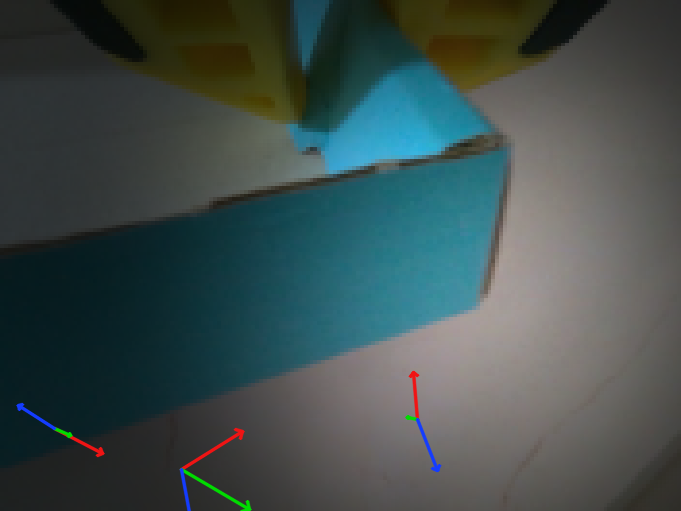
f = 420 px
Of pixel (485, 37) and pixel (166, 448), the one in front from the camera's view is pixel (485, 37).
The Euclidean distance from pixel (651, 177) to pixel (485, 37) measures 16.6 cm.
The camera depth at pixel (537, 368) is 19.8 cm.
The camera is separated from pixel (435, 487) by 20.6 cm.
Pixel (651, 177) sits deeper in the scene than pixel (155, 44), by 12.3 cm.
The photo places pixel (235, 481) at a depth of 18.5 cm.
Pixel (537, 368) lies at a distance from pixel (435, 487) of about 7.7 cm.
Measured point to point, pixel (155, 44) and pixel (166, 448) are 16.7 cm apart.
